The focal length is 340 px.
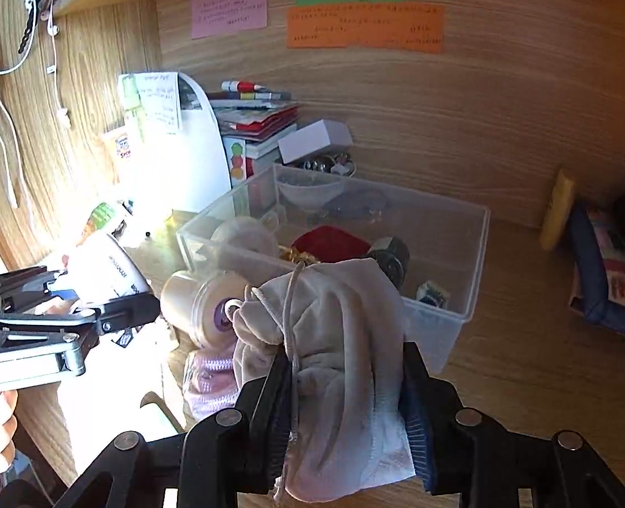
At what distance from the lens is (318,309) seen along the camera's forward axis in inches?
4.70

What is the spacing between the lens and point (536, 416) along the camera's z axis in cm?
20.0

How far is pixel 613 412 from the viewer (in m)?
0.181

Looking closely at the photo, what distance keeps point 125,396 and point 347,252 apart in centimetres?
25.9

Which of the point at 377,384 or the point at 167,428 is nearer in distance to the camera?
the point at 377,384

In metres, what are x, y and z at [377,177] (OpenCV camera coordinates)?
(0.090, -0.107, 0.467)

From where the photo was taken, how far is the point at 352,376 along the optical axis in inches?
3.96

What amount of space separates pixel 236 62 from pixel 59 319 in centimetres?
45.5

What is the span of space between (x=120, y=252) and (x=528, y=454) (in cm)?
20.4

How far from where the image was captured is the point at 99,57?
39.2 cm

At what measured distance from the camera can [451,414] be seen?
0.243 feet

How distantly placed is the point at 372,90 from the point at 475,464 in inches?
16.99

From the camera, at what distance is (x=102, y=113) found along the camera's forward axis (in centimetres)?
43.5

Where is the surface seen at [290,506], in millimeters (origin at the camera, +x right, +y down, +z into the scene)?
(-18, 160, 175)

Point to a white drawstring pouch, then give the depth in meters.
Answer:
[334,344], 0.111 meters

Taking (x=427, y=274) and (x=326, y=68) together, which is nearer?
(x=427, y=274)

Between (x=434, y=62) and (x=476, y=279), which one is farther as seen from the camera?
(x=434, y=62)

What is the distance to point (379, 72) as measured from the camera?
1.255ft
